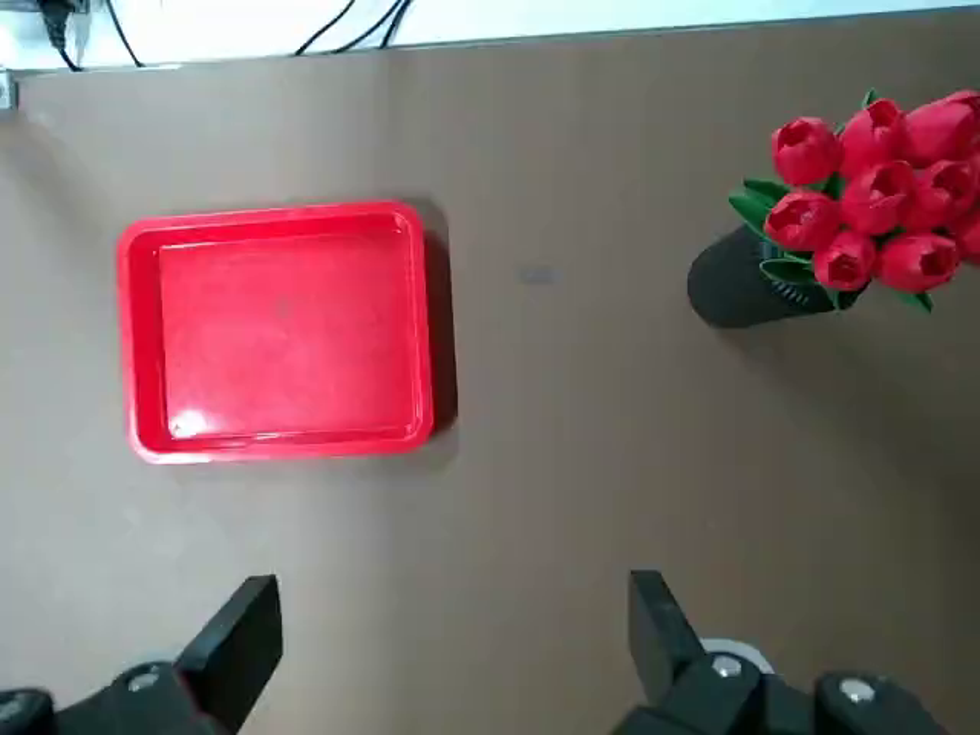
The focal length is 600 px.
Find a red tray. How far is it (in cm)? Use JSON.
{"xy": [277, 328], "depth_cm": 65.2}
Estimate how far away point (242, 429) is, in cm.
65.3
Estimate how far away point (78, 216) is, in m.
0.662
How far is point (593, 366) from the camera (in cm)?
64.1
